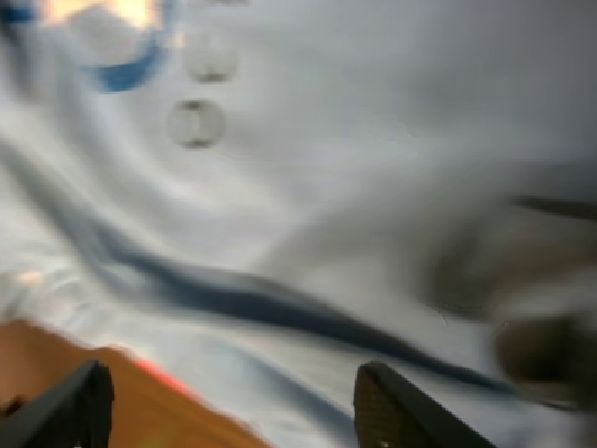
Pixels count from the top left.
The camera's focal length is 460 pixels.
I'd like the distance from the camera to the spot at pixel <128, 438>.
Approximately 0.278 metres

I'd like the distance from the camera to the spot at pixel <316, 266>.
Approximately 0.127 metres

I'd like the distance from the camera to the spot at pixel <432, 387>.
Approximately 0.119 metres

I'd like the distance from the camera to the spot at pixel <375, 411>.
Approximately 0.087 metres

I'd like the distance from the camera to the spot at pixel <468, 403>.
Approximately 0.115 metres

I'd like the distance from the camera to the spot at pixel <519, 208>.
Approximately 0.095 metres

